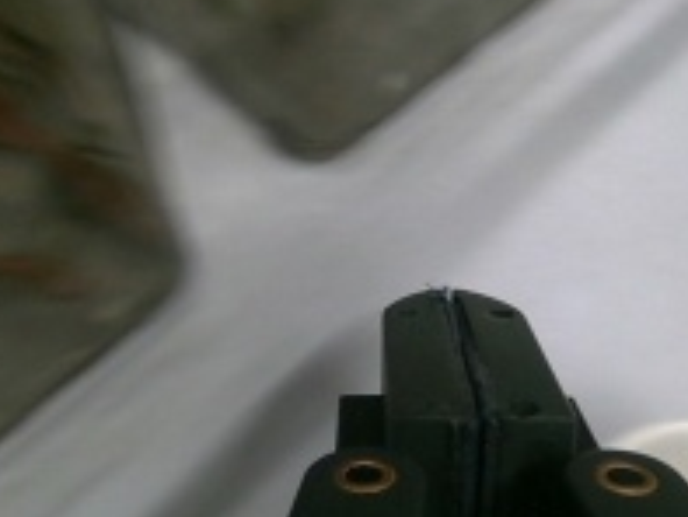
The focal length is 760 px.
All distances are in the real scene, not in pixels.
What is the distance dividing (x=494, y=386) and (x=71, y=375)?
0.069 m

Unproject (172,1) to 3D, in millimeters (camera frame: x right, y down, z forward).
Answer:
(-29, -44, 136)

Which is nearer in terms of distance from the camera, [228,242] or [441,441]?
[441,441]

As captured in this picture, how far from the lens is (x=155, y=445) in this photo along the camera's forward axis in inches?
4.50

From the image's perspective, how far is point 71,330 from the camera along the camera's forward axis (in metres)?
0.109

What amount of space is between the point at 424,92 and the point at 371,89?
1.9 cm

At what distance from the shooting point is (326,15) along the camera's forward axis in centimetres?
11.3

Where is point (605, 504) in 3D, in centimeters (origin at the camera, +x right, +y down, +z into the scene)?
(2.3, 2.2, 6.4)

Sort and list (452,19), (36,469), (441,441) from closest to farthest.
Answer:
(441,441) → (36,469) → (452,19)

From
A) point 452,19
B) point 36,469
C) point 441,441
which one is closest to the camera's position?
point 441,441

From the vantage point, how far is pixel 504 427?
7.4cm

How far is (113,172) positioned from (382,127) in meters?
0.062

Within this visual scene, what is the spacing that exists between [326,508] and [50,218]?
4.9 cm

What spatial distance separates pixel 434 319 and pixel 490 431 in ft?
0.075

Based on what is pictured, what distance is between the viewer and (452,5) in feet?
0.435

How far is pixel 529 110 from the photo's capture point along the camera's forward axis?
14.7 centimetres

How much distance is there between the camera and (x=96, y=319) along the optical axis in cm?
11.2

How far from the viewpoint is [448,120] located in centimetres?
14.5

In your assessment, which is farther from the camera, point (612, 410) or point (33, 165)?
point (612, 410)

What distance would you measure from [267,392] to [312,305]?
0.017m

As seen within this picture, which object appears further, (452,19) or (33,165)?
(452,19)

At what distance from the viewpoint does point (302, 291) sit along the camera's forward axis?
0.127 m

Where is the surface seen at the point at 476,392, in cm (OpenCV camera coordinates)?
(1.4, 1.4, 7.9)
